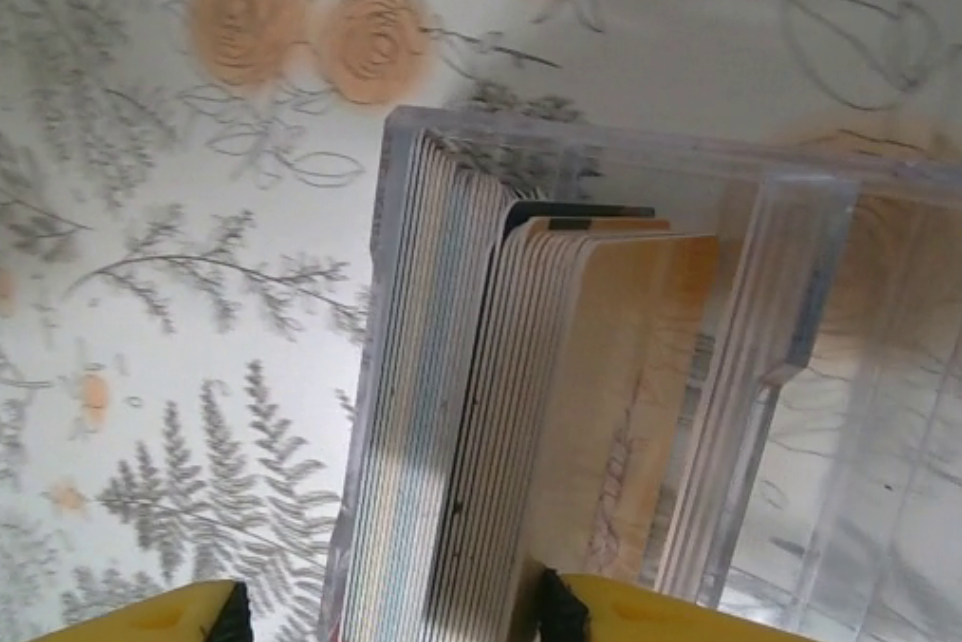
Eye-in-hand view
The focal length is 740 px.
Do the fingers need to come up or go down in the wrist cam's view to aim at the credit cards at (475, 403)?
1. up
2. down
1.
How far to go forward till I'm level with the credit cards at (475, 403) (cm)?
0.6 centimetres
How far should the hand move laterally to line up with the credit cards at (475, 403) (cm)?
Right: 0.9 centimetres
